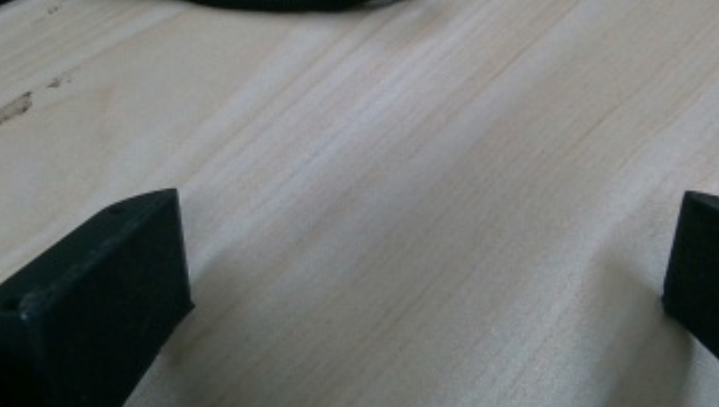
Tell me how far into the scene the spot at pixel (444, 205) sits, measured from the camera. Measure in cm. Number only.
10.8
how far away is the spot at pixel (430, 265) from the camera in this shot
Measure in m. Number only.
0.103
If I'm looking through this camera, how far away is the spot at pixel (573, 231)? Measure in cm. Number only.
10.4
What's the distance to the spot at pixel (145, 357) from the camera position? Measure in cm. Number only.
7.4
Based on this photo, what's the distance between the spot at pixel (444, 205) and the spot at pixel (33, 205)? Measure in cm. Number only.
9.0
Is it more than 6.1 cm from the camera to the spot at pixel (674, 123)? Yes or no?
yes
